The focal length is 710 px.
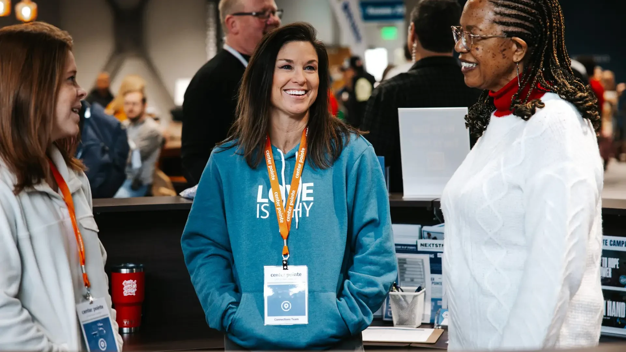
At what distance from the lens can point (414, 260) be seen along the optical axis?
121 inches

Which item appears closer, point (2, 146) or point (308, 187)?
point (2, 146)

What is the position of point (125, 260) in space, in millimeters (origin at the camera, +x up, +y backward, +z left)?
(-383, -3232, 850)

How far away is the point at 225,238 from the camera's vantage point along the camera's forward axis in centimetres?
227

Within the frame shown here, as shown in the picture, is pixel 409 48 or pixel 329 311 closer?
pixel 329 311

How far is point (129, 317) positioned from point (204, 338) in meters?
0.33

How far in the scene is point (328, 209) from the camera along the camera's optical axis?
217cm

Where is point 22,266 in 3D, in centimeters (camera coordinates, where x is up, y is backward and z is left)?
(-23, -179, 73)

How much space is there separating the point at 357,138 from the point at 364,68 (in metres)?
9.67

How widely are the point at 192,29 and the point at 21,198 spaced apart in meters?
12.7

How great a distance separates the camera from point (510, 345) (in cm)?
168

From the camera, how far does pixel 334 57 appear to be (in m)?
17.0

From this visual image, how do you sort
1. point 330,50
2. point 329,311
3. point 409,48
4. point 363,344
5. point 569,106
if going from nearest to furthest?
1. point 569,106
2. point 329,311
3. point 363,344
4. point 409,48
5. point 330,50

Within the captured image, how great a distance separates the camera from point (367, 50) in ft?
42.8

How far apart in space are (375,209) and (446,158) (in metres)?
1.00

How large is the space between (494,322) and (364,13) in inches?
466

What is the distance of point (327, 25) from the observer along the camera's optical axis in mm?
16578

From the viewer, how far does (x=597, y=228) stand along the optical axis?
1764 mm

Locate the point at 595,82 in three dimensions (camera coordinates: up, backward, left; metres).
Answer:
(1.18, -9.05, -3.59)

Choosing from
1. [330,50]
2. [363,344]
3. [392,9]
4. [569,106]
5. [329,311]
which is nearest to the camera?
[569,106]

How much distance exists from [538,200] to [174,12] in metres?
13.1

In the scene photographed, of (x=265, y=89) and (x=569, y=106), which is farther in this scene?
(x=265, y=89)

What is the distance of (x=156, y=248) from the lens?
3266 mm
